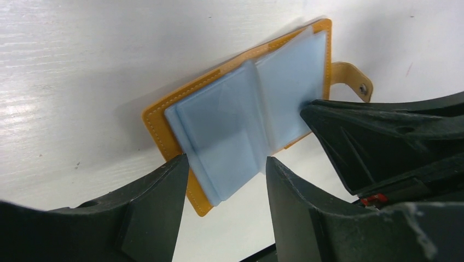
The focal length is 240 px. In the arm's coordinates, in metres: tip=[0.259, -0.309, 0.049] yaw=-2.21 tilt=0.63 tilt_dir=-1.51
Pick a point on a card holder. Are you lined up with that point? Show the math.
Card holder: pixel (229, 111)
Where the gripper would land, going straight down: (208, 137)
Gap right in the picture ≈ 0.019 m
Gap up in the picture ≈ 0.017 m
Picture right, in the arm's axes = (cos(yaw), sin(yaw)) = (cos(-2.21), sin(-2.21)) = (-0.597, -0.803)
Picture up, in the arm's axes = (-sin(yaw), cos(yaw)) = (0.803, -0.597)
Move = gap right * picture right + gap up * picture up = 0.019 * (-0.597, -0.803) + 0.017 * (0.803, -0.597) = (0.002, -0.025) m
Target = tip + move = (0.259, -0.309) + (0.002, -0.025) = (0.261, -0.334) m
Distance to move = sqrt(0.002^2 + (-0.025)^2) = 0.025 m
Lined up (within 0.02 m)? 0.025 >= 0.02, so no
